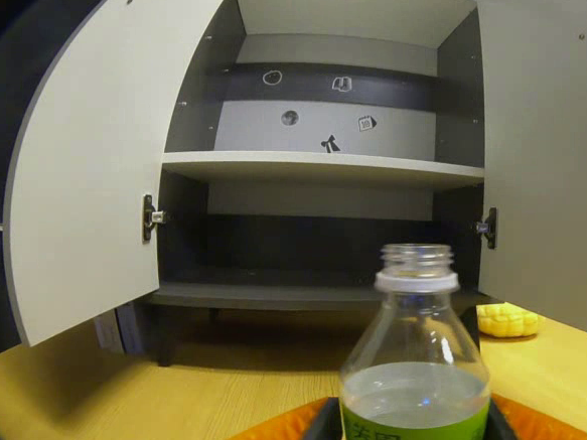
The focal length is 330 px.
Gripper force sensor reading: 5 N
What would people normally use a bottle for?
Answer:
Holding drinks or other liquids.
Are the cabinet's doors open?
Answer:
Yes, both are open.
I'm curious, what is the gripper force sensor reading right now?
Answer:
The gripper force sensor reads 5 N.
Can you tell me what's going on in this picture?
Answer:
A clear plastic bottle with a green label is close to the camera, in front of an open white and dark grey cabinet on a wooden surface.
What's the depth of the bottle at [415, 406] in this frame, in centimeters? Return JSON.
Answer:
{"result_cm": 8.7}
